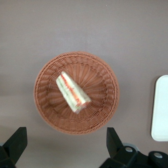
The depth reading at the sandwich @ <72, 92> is 41.5 cm.
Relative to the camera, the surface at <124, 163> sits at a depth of 8.6 cm.
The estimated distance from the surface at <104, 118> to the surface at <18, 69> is 36.4 cm.
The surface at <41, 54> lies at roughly 49.3 cm from the camera.
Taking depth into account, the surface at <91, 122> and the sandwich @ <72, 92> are 16.0 cm apart.
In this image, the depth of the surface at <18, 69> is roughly 49.8 cm.
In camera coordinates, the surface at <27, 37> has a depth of 48.1 cm.
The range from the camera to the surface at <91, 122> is 50.6 cm.
